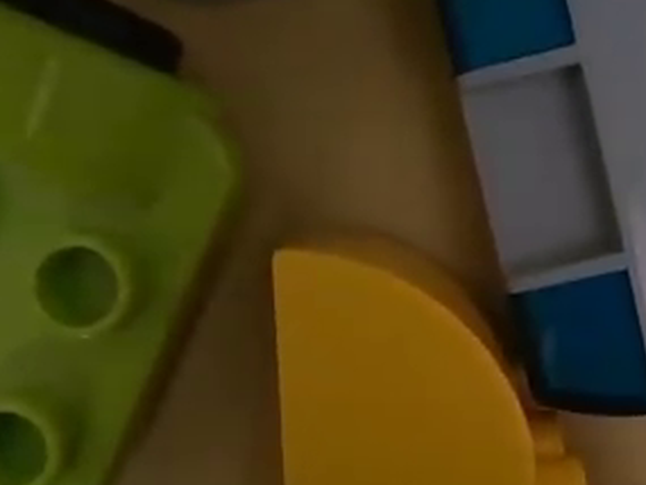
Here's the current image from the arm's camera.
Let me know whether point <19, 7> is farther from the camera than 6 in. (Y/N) N
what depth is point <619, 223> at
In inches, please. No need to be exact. 3
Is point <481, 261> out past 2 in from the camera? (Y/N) Y
